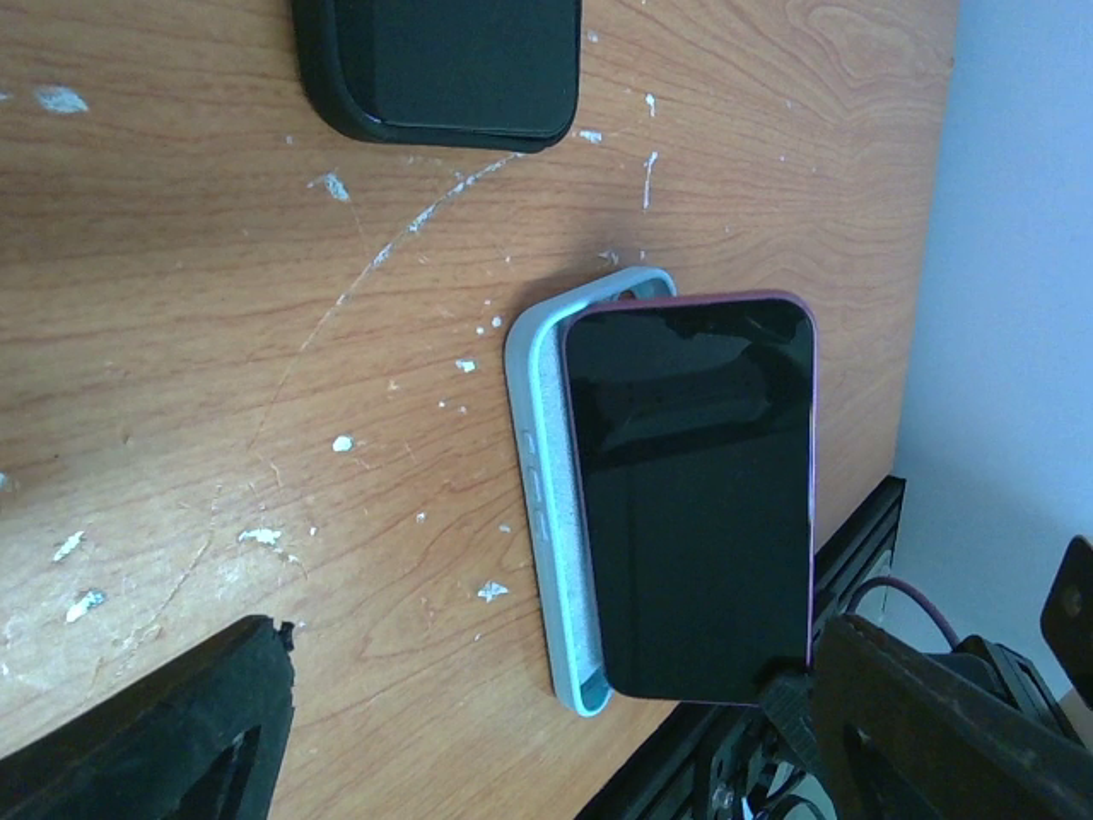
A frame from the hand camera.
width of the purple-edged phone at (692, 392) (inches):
2.7
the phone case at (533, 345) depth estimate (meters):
0.182
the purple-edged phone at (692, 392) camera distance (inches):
7.5
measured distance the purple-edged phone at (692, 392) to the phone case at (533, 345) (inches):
1.9
